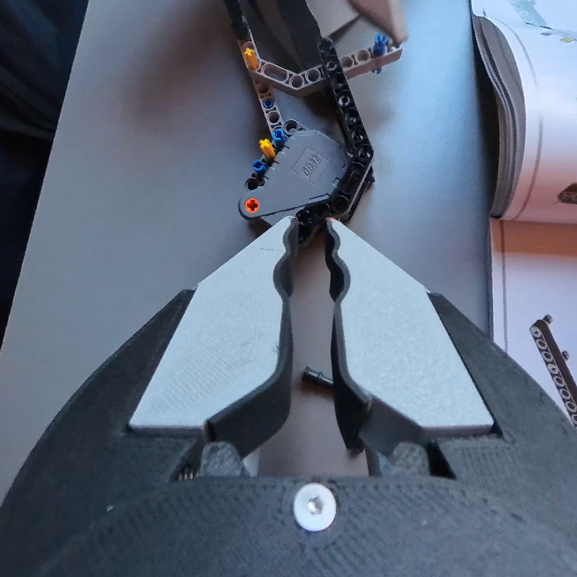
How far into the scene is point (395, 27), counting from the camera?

About 0.126 m

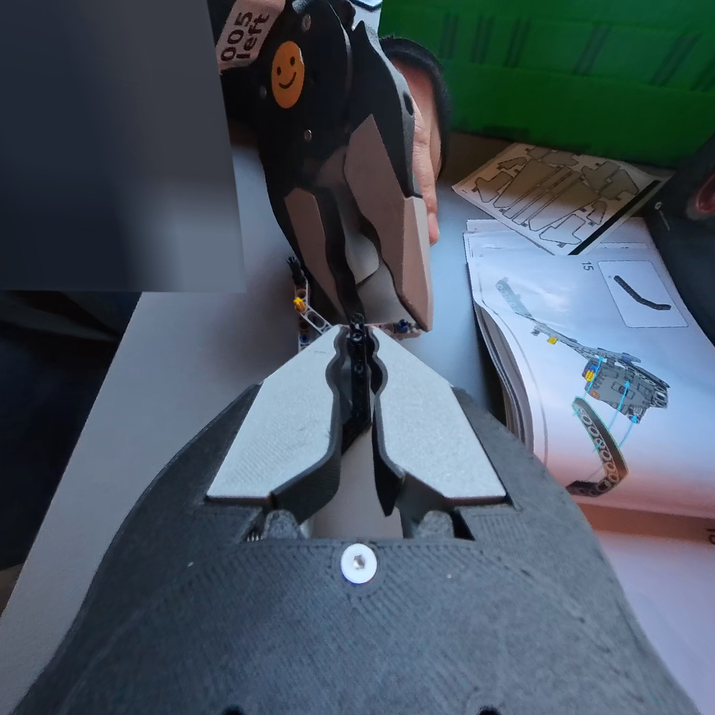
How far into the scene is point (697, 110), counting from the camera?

About 0.196 m

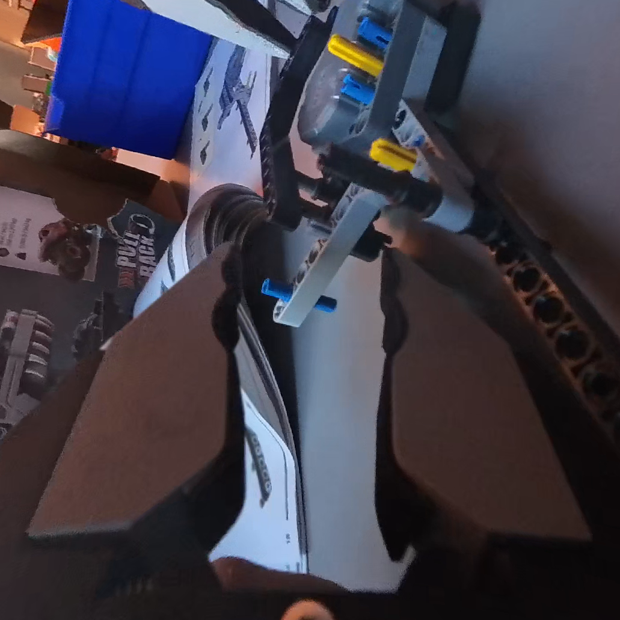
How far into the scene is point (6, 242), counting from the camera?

About 0.282 m

